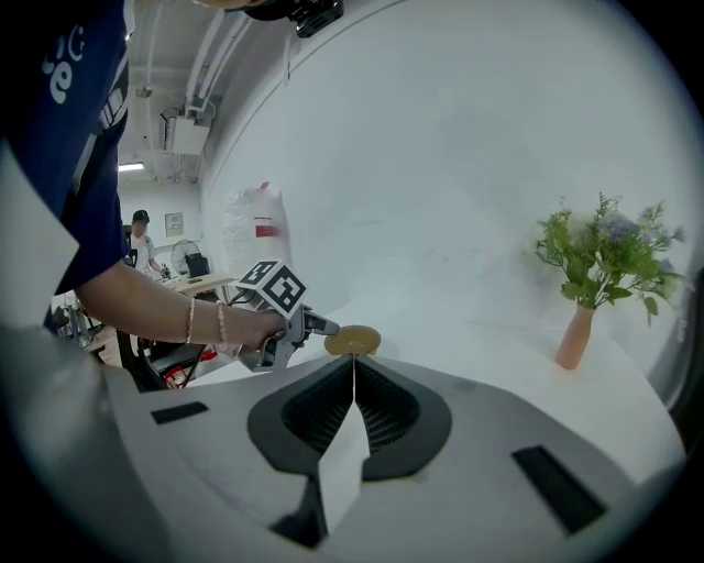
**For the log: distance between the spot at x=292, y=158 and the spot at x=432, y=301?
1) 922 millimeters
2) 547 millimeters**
1)

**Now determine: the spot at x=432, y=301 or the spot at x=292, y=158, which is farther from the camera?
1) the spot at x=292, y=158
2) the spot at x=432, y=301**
1)

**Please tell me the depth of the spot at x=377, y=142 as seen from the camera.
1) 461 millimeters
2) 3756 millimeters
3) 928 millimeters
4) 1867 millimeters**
1)

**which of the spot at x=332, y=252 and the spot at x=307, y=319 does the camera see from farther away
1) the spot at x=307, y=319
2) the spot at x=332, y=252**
2)

